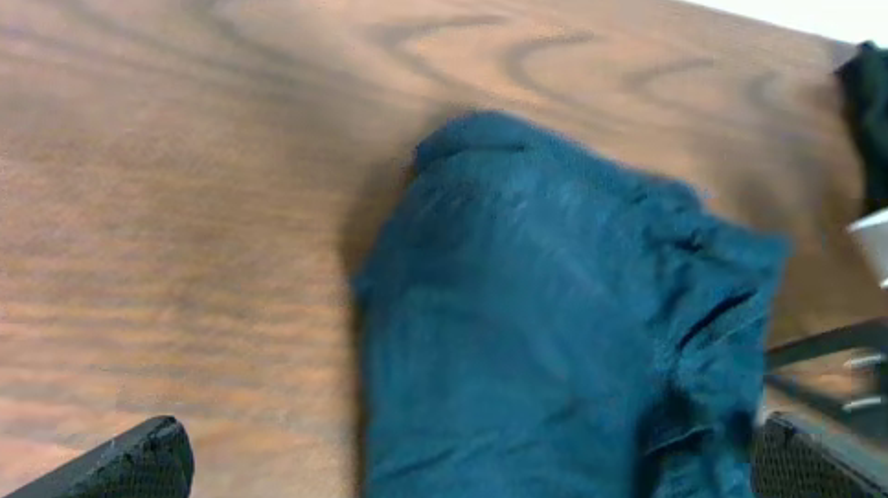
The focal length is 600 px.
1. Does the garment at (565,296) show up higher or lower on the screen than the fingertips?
higher
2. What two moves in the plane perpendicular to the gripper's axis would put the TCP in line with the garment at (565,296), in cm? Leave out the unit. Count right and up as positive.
[+5.2, -10.8]
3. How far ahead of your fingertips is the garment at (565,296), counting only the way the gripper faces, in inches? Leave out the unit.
8.6
